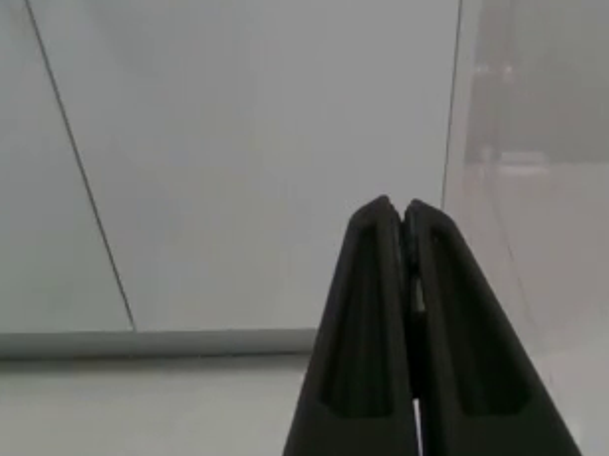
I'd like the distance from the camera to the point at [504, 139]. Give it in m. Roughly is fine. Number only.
1.24

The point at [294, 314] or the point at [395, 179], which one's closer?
point at [395, 179]

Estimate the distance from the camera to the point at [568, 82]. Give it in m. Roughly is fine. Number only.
1.16

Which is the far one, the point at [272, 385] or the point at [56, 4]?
point at [272, 385]

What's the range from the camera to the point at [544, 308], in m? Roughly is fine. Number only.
0.92

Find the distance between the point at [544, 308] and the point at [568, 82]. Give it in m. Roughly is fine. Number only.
0.47

